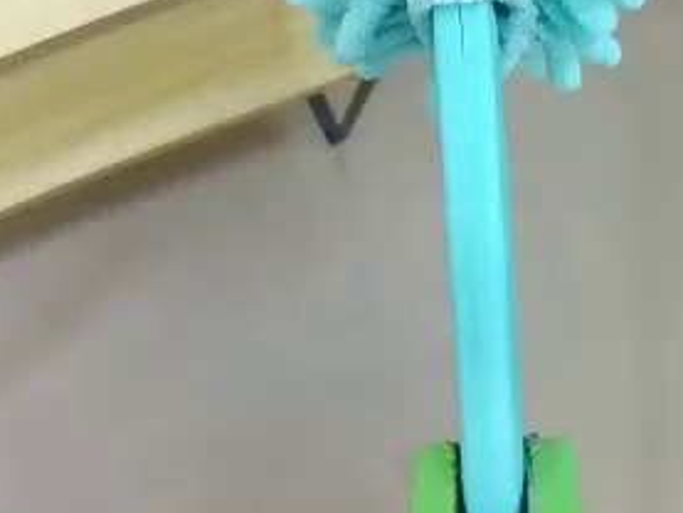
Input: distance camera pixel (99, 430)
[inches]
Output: Approximately 22.9 inches.
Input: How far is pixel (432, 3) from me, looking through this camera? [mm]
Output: Approximately 127 millimetres.
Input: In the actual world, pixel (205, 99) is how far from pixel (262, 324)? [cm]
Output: Approximately 19.8 centimetres.
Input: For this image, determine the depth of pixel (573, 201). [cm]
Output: Approximately 65.1 centimetres.
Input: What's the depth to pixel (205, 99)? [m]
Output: Approximately 0.455 metres.
